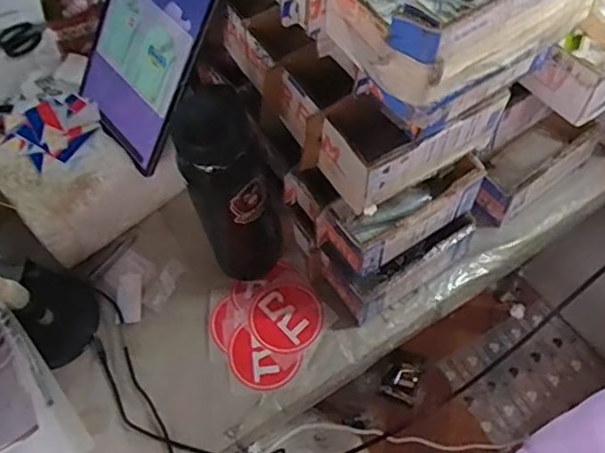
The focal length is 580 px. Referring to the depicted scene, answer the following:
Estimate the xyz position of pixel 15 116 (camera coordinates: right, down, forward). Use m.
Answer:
(-0.352, -0.135, 0.705)

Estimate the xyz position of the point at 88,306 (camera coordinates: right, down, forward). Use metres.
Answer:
(-0.261, 0.098, 0.702)

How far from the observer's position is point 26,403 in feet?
1.782

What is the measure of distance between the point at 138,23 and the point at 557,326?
124.1cm

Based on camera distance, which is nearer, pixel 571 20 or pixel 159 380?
pixel 571 20

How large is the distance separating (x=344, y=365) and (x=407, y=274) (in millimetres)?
128

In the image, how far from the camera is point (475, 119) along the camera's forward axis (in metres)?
0.515

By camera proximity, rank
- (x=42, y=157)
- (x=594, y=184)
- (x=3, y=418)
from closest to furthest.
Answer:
1. (x=3, y=418)
2. (x=42, y=157)
3. (x=594, y=184)

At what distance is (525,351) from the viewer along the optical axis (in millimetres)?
1416

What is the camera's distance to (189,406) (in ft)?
2.059

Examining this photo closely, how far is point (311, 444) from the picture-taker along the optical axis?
1014mm

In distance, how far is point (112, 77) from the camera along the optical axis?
2.265 ft

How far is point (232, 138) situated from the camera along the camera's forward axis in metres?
0.499

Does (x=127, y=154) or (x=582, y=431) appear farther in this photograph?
(x=127, y=154)

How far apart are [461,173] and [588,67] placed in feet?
0.477

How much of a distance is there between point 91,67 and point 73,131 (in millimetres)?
80

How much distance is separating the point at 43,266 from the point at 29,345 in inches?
6.66

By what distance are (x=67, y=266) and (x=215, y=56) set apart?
1.040ft

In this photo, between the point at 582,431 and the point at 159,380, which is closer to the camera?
the point at 582,431

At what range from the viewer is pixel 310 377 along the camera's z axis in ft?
2.099

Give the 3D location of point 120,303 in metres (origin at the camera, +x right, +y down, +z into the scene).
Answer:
(-0.221, 0.093, 0.703)

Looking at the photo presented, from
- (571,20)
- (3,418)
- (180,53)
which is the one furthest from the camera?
(180,53)

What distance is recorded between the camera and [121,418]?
2.079ft
